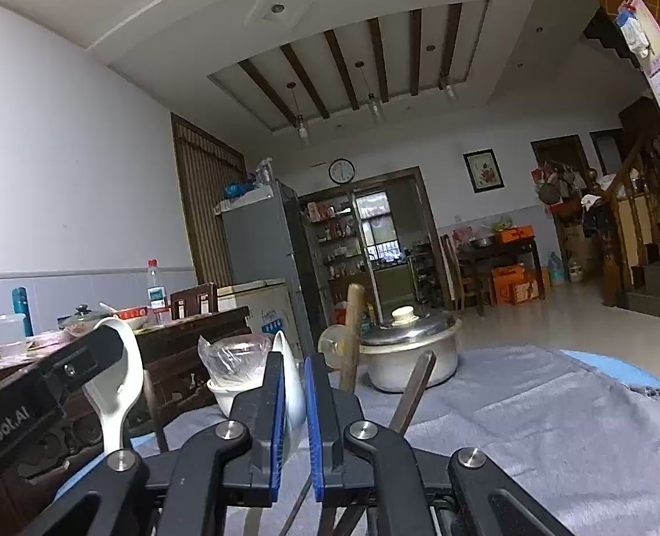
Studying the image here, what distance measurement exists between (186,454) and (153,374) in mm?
718

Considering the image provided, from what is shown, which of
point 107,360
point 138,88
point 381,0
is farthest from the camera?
point 138,88

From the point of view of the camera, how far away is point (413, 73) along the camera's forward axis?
3464mm

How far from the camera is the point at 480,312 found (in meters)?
3.82

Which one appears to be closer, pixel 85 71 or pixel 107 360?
pixel 107 360

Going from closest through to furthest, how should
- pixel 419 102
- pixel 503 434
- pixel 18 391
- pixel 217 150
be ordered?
pixel 18 391, pixel 503 434, pixel 217 150, pixel 419 102

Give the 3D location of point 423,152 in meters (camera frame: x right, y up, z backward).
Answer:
(1.370, 1.635, -4.723)

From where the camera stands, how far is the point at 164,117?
8.806 ft

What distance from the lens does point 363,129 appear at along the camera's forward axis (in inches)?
186.09

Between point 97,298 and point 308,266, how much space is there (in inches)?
89.11

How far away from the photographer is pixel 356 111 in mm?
4166

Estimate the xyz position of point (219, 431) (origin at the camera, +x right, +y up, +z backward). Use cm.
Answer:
(-2.6, -4.0, -7.5)

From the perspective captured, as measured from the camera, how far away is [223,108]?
3.23 meters

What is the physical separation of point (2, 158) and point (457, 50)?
405.9 centimetres

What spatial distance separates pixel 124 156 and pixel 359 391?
2298mm

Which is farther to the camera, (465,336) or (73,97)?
(465,336)

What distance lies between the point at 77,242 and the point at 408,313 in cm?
177.7

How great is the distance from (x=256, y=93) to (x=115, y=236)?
221.1 centimetres

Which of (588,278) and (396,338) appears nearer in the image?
(396,338)

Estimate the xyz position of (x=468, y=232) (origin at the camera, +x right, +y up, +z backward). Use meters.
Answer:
(1.887, 0.475, -4.499)

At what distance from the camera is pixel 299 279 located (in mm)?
3208

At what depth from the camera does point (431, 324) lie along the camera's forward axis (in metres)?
0.61

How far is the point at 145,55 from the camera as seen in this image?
2.02 meters
